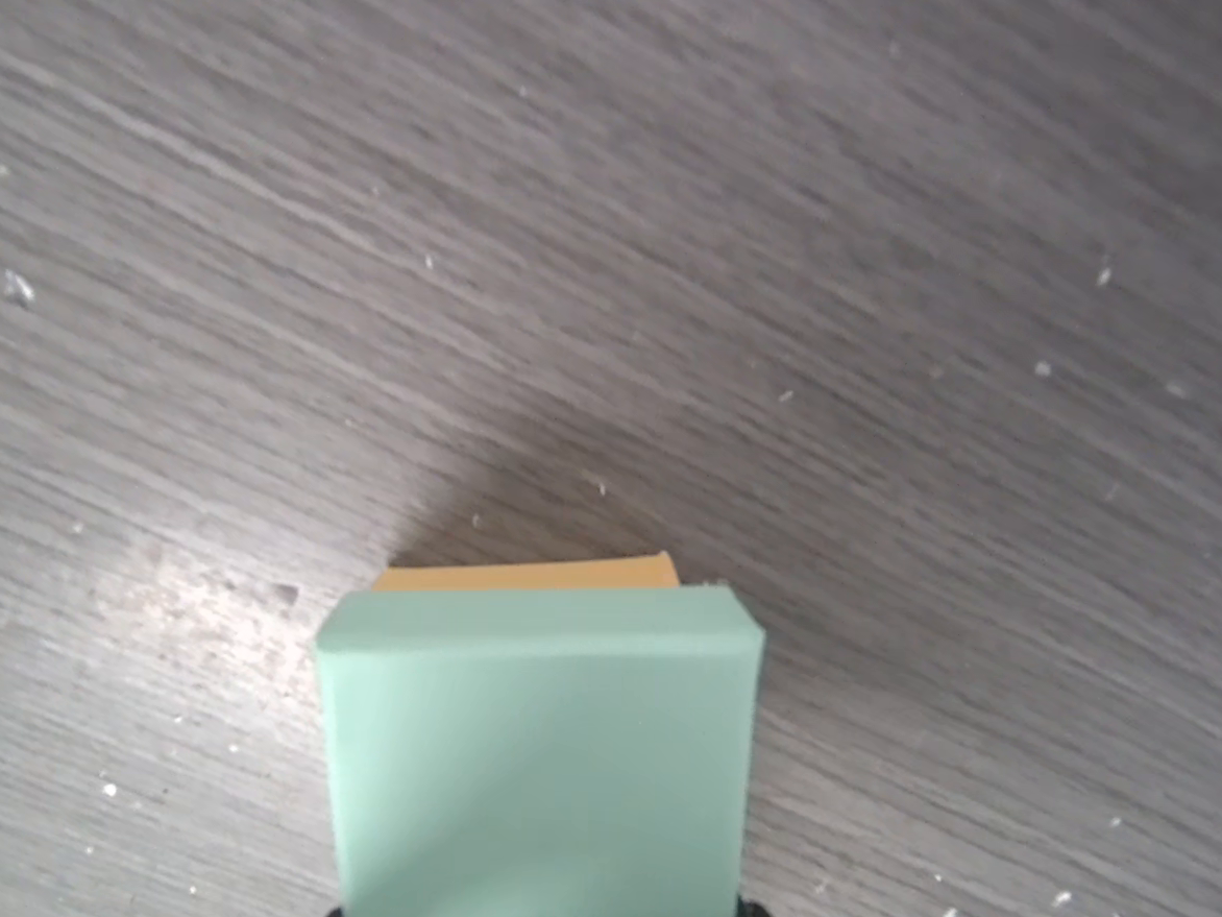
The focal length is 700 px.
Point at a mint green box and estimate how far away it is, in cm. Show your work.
Position in the image: (536, 725)
Endpoints: (339, 872), (738, 872)
Span in the image = 738 - 339 = 399 px
Physical span ~ 4.6 cm
Distance from the camera = focal length * physical span / span in the image = 700 * 4.6 / 399 = 8.1 cm
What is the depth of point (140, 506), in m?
0.12
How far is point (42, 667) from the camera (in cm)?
12.6
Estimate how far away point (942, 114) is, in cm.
10.0
